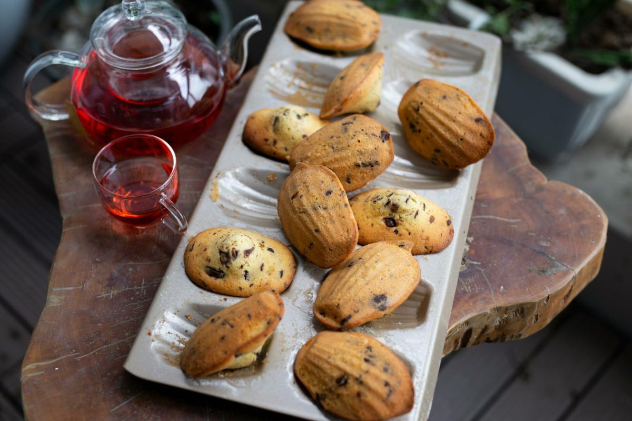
* **range to the point at x=42, y=259:** 96.6 cm
* **the madeleine pan cavity located at x=435, y=54 observed depth:** 81.1 cm
* **less depth (the point at x=435, y=302 vs the teapot spout):** the point at x=435, y=302
* **the red tea in teapot located at x=149, y=91 z distance from camera:** 71.9 cm
